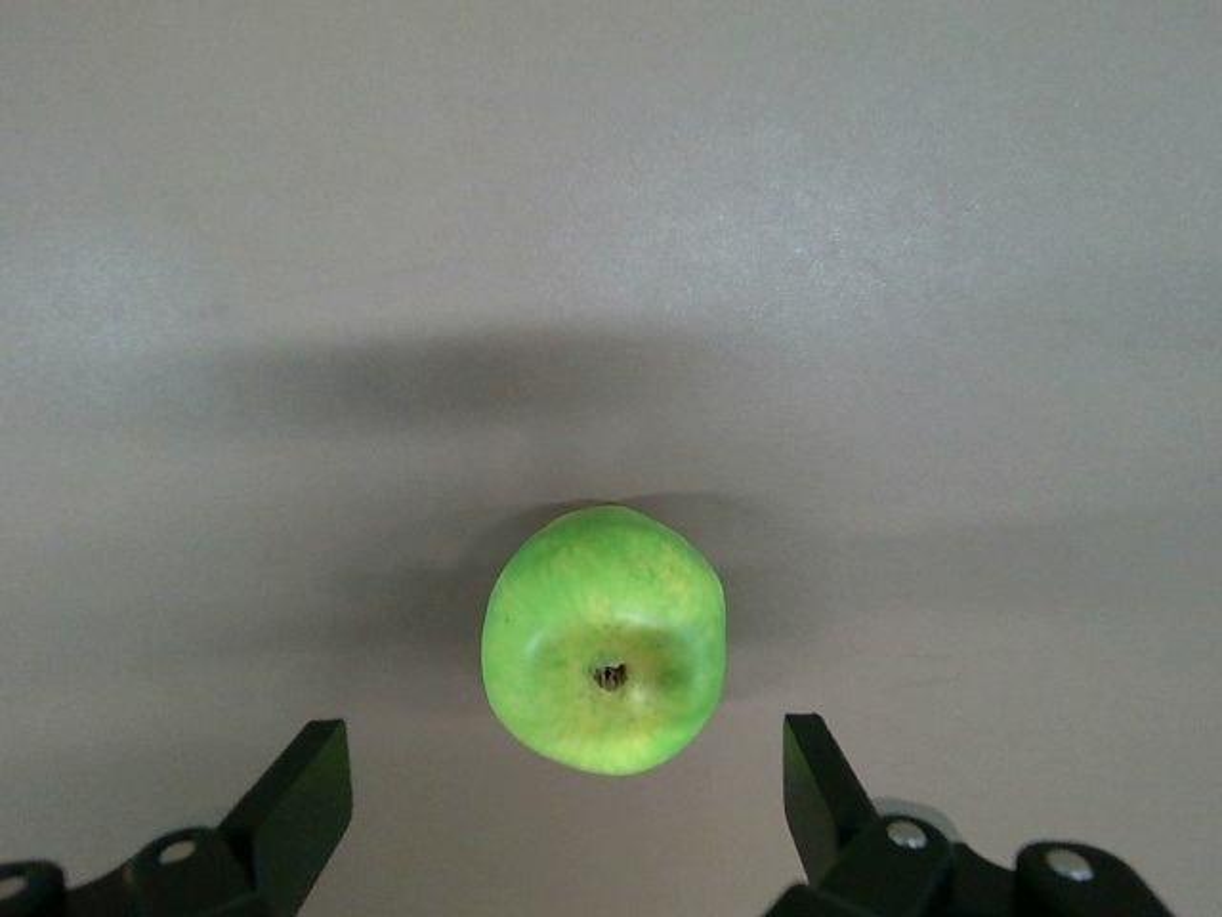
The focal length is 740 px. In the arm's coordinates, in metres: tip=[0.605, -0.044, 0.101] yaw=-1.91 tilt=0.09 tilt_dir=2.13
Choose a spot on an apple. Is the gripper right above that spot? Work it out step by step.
Apple: pixel (606, 637)
Going straight down, the gripper lands at: (584, 642)
Offset right in the picture: about 0.006 m
Offset up in the picture: about 0.002 m
Picture right, in the arm's axes = (cos(yaw), sin(yaw)) = (cos(-1.91), sin(-1.91)) = (-0.333, -0.943)
Picture up, in the arm's axes = (-sin(yaw), cos(yaw)) = (0.943, -0.333)
Move = offset right * picture right + offset up * picture up = 0.006 * (-0.333, -0.943) + 0.002 * (0.943, -0.333) = (0.000, -0.006) m
New position = tip + move = (0.605, -0.044) + (0.000, -0.006) = (0.605, -0.050) m
Length of the move = sqrt(0.000^2 + (-0.006)^2) = 0.006 m
Lined up (within 0.02 m)? 0.006 < 0.02, so yes
